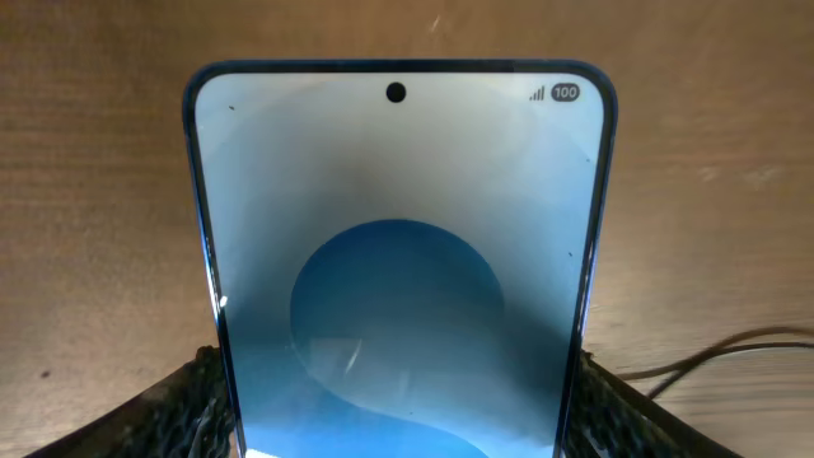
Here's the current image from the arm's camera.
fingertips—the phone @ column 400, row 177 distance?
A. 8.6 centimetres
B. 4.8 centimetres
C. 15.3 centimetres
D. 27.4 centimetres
B.
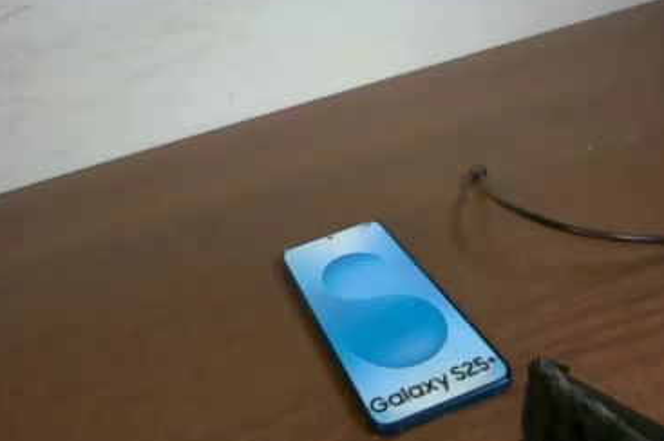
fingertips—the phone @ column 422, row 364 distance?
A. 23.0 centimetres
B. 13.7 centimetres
A.
